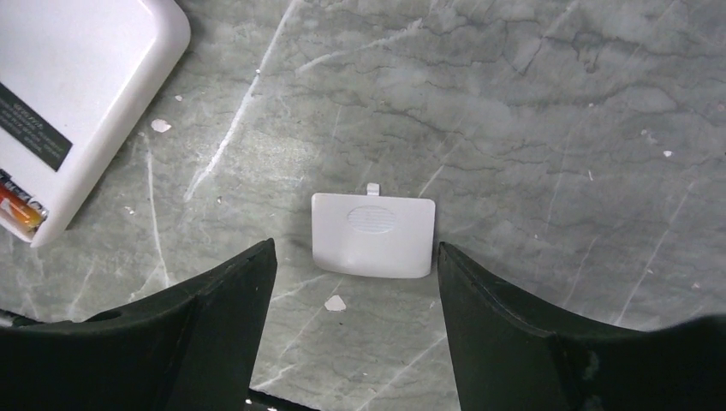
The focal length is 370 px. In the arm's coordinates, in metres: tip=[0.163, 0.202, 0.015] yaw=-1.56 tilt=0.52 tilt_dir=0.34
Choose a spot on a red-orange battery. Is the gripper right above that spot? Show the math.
Red-orange battery: at (14, 205)
Going straight down, the gripper lands at: (359, 241)
Error right in the image ≈ -0.152 m
Error up in the image ≈ 0.013 m
Image right, in the arm's axes = (cos(yaw), sin(yaw)) = (cos(-1.56), sin(-1.56)) = (0.011, -1.000)
Image up, in the arm's axes = (-sin(yaw), cos(yaw)) = (1.000, 0.011)
Move = error right * image right + error up * image up = -0.152 * (0.011, -1.000) + 0.013 * (1.000, 0.011) = (0.011, 0.152) m
Goal = tip + move = (0.163, 0.202) + (0.011, 0.152) = (0.174, 0.354) m
Length of the move = sqrt(0.011^2 + 0.152^2) = 0.152 m
Lined up (within 0.02 m)? 0.152 >= 0.02, so no
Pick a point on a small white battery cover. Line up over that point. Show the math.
Small white battery cover: at (371, 229)
Going straight down, the gripper lands at: (359, 241)
Error right in the image ≈ 0.005 m
Error up in the image ≈ 0.006 m
Image right, in the arm's axes = (cos(yaw), sin(yaw)) = (cos(-1.56), sin(-1.56)) = (0.011, -1.000)
Image up, in the arm's axes = (-sin(yaw), cos(yaw)) = (1.000, 0.011)
Move = error right * image right + error up * image up = 0.005 * (0.011, -1.000) + 0.006 * (1.000, 0.011) = (0.006, -0.005) m
Goal = tip + move = (0.163, 0.202) + (0.006, -0.005) = (0.169, 0.197) m
Length of the move = sqrt(0.006^2 + (-0.005)^2) = 0.008 m
Already lined up (within 0.02 m)? 0.008 < 0.02, so yes
